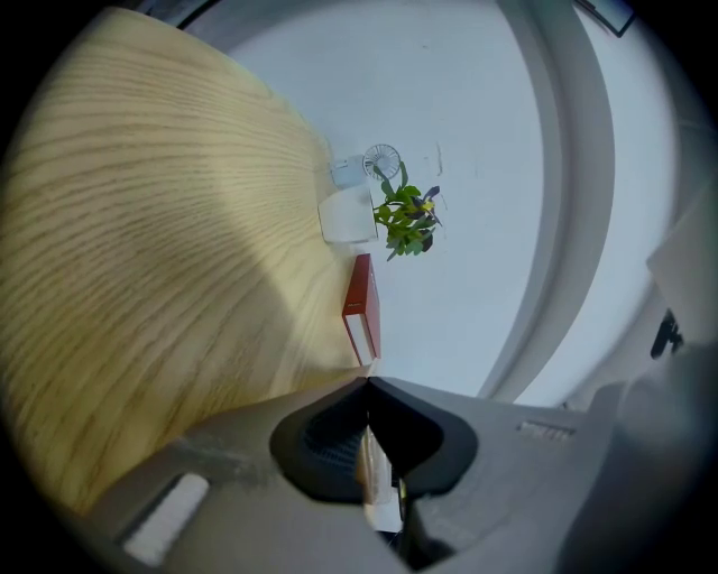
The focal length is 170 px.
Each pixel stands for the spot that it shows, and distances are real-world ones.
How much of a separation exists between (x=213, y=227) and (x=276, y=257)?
0.051 m

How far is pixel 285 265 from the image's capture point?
12.2cm

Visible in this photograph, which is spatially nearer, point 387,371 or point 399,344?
point 399,344

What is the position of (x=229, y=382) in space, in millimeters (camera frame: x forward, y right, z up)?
(60, -62, -43)

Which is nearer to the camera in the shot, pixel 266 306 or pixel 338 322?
pixel 266 306

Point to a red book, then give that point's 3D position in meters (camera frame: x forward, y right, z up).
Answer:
(362, 309), at (0.243, -0.002, -0.028)

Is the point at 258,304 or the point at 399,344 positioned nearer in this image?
the point at 258,304

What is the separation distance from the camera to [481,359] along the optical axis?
0.672 meters

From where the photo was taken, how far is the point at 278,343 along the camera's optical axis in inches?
4.04

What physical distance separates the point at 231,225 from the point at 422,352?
700 millimetres

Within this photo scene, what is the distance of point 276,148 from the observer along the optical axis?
4.34 inches

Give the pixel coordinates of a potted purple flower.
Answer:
(406, 219)

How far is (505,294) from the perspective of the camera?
1.583ft

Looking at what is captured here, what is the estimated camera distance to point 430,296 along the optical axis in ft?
1.636

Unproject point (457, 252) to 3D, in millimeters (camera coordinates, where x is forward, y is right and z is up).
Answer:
(422, 252, 104)

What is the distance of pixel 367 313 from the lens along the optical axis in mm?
251

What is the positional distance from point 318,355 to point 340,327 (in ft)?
0.246

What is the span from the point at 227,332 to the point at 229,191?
7.4cm

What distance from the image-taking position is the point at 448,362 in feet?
2.225
